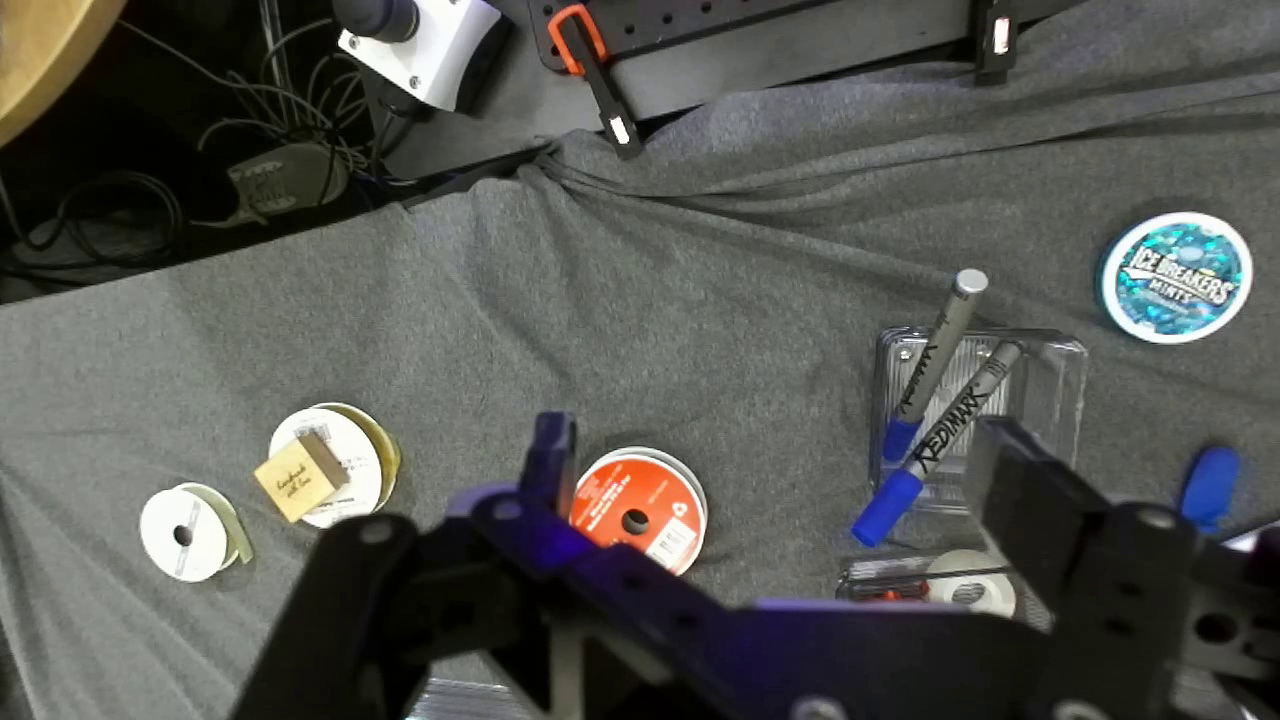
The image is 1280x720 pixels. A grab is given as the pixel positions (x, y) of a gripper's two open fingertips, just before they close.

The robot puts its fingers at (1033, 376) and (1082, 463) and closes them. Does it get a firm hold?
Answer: No

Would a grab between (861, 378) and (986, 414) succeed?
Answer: Yes

